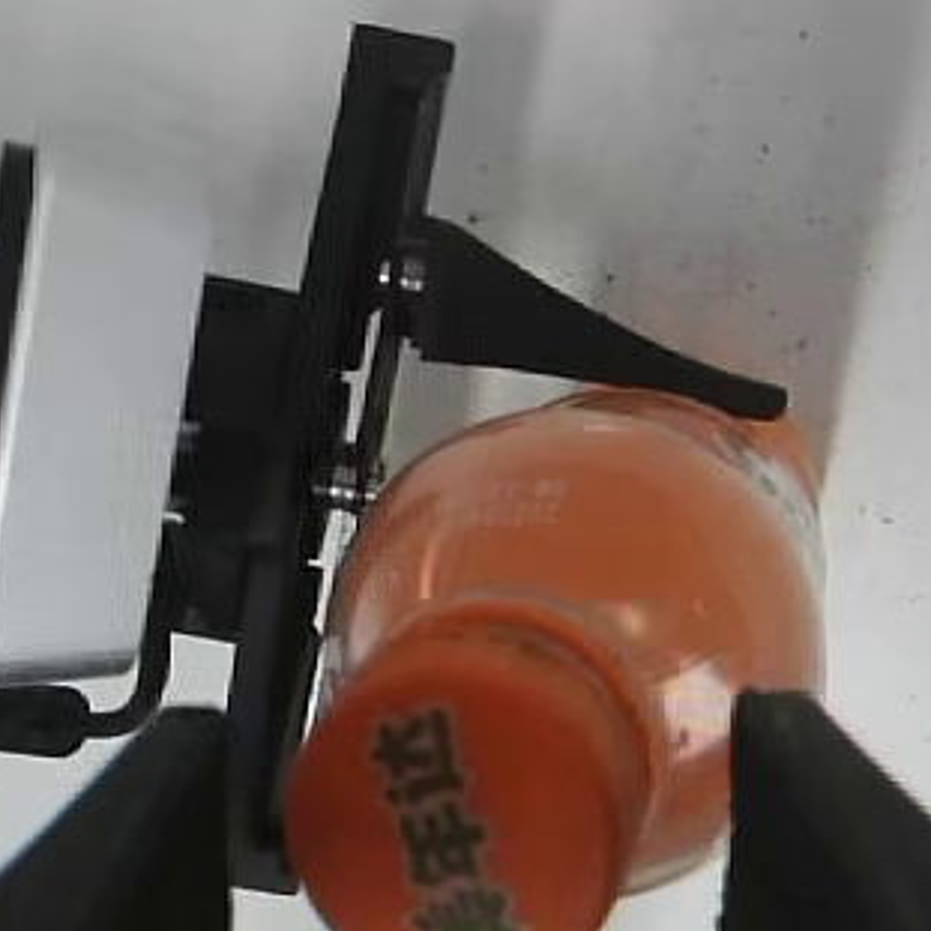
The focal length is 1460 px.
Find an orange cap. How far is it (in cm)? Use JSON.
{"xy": [471, 776], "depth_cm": 11.6}
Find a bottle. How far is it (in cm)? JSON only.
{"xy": [564, 594], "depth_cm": 13.6}
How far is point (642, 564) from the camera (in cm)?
14.7
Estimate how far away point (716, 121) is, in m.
0.338
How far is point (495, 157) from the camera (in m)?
0.351
